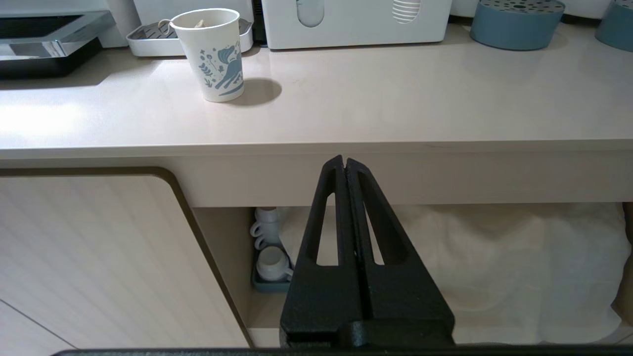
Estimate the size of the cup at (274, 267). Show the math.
Physical size ≈ 7.8 cm
Edge pixels: (273, 246), (275, 281)
Size in the image = √((275 - 273)² + (281 - 246)²) = 35 px
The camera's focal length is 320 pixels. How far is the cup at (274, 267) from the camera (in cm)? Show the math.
Depth = focal length · physical size / size in the image = 320 · 7.8 / 35 = 71.3 cm
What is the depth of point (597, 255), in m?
0.65
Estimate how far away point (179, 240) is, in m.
0.44
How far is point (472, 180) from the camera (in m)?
0.37
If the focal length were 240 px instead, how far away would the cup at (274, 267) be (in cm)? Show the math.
Depth = focal length · physical size / size in the image = 240 · 7.8 / 35 = 53.5 cm
